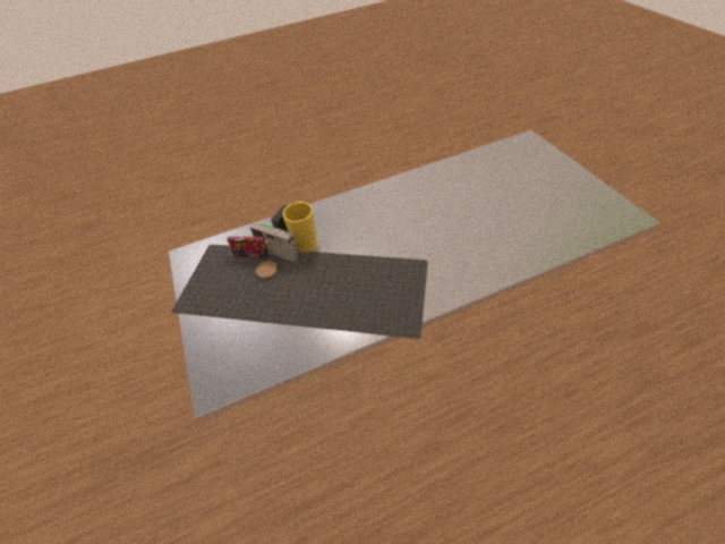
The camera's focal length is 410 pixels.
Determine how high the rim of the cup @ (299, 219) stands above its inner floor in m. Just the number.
0.12
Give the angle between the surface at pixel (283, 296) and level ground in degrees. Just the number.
0
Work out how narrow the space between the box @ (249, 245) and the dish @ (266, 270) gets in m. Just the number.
0.02
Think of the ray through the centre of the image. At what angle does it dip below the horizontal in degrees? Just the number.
49
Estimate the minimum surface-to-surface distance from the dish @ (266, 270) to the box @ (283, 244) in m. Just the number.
0.03
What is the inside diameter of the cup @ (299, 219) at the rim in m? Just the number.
0.07
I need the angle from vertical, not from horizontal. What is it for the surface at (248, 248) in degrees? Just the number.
0
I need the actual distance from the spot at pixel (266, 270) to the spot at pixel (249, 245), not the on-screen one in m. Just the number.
0.08
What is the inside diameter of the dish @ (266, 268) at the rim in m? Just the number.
0.05
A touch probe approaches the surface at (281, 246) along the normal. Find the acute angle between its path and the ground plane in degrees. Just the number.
0
